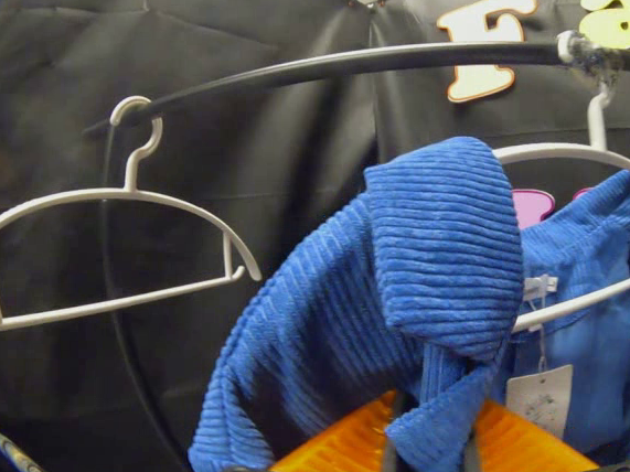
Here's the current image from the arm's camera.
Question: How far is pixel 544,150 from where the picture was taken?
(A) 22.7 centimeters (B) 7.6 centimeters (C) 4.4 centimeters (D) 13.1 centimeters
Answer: D

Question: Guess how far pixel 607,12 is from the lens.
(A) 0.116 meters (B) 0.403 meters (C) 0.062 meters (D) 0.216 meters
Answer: B

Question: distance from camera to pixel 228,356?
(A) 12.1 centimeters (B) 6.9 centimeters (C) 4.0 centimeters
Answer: A

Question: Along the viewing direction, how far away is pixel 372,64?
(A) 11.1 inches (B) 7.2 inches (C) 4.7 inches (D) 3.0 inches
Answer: B

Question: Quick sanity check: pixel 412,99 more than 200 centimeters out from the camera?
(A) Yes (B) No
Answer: B

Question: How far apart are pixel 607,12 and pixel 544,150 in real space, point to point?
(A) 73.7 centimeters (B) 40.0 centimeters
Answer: A

